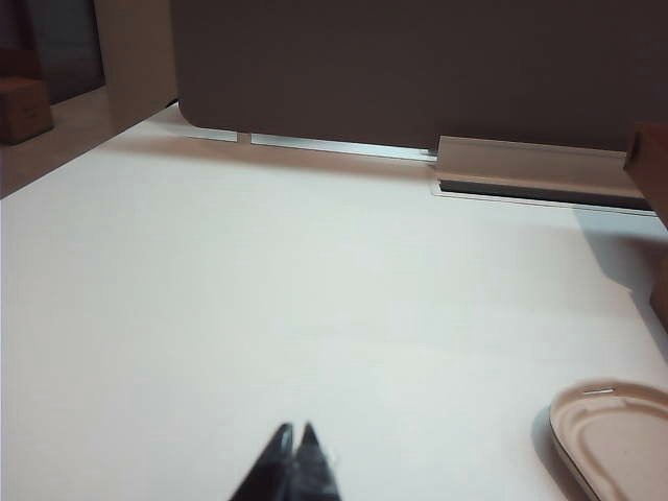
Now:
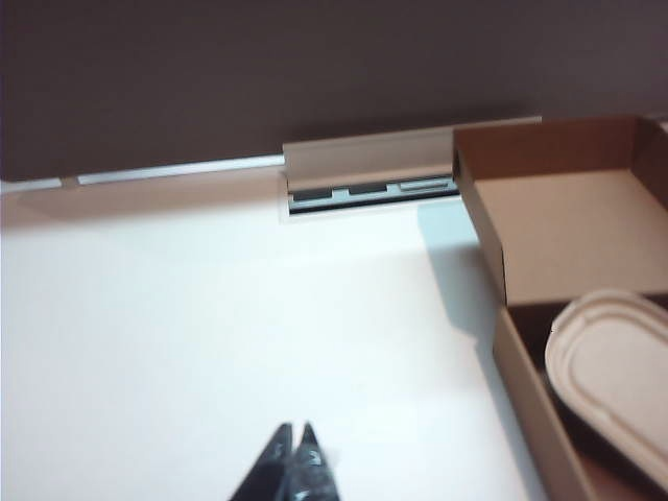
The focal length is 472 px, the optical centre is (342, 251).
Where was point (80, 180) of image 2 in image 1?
[253, 139]
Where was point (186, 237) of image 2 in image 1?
[349, 188]
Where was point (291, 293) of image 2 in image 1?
[454, 239]
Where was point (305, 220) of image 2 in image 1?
[455, 197]
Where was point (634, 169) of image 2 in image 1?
out of view
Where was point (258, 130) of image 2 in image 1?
[422, 121]
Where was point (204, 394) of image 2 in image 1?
[383, 284]
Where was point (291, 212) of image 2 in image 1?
[442, 190]
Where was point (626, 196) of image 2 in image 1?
out of view
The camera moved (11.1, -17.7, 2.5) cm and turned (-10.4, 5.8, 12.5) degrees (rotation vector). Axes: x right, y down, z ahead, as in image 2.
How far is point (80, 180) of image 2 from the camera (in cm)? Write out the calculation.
Match in image 1: (253, 139)
Lens distortion: small
Without the rotation = (253, 139) rotated by (10.4, -5.8, -12.5) degrees = (161, 69)
Disparity in y = 69 − 180 = -111 px
Pixels from centre = 69 − 251 = -182 px
Depth = (focal length × move down − pixels from centre × move ahead) ÷ disparity = (472 × (-17.7) − (-182) × 2.5) ÷ (-111) = (-8354.4 − (-455)) ÷ (-111) = -7899.4 ÷ (-111) = 71.2 cm
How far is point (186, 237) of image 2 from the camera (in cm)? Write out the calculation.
Match in image 1: (349, 188)
Lens distortion: small
Without the rotation = (349, 188) rotated by (10.4, -5.8, -12.5) degrees = (277, 103)
Disparity in y = 103 − 237 = -134 px
Pixels from centre = 103 − 251 = -148 px
Depth = (focal length × move down − pixels from centre × move ahead) ÷ disparity = (472 × (-17.7) − (-148) × 2.5) ÷ (-134) = (-8354.4 − (-370)) ÷ (-134) = -7984.4 ÷ (-134) = 59.6 cm
